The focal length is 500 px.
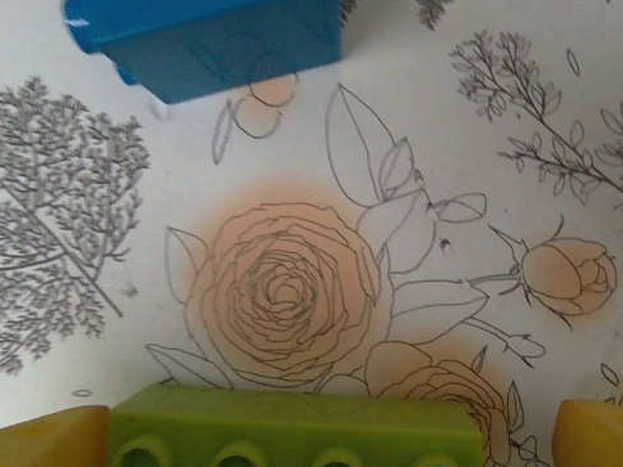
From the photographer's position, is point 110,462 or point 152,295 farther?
point 152,295

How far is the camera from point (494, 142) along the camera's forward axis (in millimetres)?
101

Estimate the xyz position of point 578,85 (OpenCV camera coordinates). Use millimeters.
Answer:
(55, -30, 100)

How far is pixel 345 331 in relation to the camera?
3.98 inches

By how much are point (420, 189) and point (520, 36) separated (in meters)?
0.038

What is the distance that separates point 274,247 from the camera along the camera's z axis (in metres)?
0.103

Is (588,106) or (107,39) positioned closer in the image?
(107,39)

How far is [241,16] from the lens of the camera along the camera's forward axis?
3.15 inches

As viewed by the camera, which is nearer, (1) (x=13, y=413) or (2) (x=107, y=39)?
(2) (x=107, y=39)

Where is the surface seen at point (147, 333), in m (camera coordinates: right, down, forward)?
(-0.034, 0.021, 0.104)

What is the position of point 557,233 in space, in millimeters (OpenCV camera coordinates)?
(50, 0, 99)

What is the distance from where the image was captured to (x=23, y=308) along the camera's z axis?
4.20 inches

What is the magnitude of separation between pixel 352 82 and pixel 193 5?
0.037m

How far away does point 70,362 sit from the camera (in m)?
0.105

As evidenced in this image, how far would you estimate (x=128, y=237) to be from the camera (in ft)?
0.346

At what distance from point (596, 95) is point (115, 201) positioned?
0.333 ft

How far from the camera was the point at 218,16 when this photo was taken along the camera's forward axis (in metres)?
0.079

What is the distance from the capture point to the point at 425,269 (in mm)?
100

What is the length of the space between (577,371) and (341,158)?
6.4 cm

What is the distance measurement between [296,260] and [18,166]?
0.062 metres
